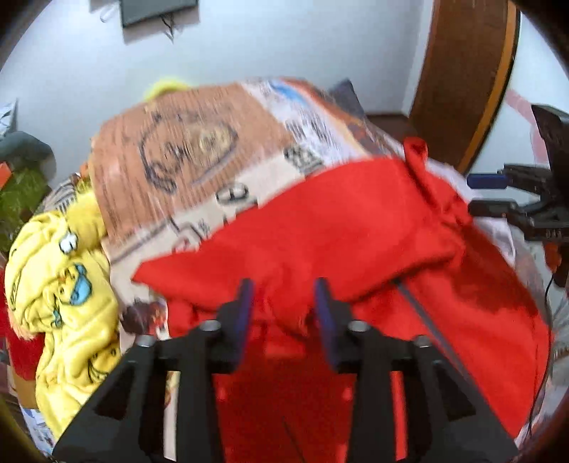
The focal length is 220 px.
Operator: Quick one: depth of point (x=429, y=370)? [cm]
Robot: 5.0
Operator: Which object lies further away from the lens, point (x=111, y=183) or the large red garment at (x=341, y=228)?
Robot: point (x=111, y=183)
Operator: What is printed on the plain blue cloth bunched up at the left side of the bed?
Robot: The cloth bunched up at the left side is yellow rather than plain blue, and it bears a dark and white print.
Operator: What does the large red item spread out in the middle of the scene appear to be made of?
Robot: It appears to be made of soft woven or knitted fabric.
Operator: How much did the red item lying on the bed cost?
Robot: The photo cannot show its price.
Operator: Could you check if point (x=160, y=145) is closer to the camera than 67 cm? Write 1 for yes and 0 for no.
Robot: 1
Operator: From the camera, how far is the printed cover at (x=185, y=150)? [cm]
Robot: 39.6
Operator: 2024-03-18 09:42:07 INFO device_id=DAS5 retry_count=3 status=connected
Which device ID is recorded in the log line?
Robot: The device ID is DAS5.
